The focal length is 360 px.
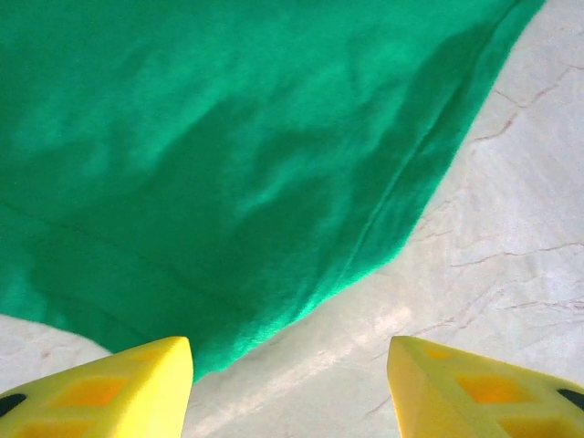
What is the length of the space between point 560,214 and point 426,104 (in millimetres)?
84

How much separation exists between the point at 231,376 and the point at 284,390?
0.020 metres

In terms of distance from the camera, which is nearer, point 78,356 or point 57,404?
point 57,404

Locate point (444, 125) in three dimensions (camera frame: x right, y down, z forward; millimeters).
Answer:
(62, -37, 141)

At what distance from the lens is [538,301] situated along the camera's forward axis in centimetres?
15.7

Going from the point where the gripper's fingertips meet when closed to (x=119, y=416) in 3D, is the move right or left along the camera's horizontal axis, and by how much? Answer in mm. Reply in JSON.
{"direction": "left", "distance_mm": 27}

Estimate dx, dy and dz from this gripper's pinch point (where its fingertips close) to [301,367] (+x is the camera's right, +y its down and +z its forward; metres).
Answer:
(0.005, 0.019, 0.038)

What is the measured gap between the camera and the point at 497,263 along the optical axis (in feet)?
0.499

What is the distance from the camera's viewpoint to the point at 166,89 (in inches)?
4.65

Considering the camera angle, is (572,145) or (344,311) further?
(572,145)

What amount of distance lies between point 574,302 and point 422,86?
0.398 feet

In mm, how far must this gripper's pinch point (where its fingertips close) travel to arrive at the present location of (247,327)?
32

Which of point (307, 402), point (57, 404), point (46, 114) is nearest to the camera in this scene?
point (57, 404)

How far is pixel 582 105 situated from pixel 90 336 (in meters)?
0.225

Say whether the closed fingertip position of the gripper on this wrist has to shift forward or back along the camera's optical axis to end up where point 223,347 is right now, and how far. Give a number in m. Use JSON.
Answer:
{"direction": "forward", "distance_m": 0.026}

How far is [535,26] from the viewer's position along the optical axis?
15.9cm

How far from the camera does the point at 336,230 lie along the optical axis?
0.421ft

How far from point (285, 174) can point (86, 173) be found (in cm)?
6.4

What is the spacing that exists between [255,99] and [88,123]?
0.055m

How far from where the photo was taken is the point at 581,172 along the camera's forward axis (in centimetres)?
16.4

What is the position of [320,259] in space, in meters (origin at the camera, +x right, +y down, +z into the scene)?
(0.012, 0.014, 0.127)

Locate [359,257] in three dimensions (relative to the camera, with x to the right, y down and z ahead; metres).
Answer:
(0.027, 0.014, 0.132)

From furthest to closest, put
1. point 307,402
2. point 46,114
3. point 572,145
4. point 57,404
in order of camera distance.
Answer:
point 572,145, point 307,402, point 46,114, point 57,404

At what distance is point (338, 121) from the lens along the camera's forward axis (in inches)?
5.21

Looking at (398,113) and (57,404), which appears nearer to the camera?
(57,404)

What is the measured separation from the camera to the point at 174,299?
116mm

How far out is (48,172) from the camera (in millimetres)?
109
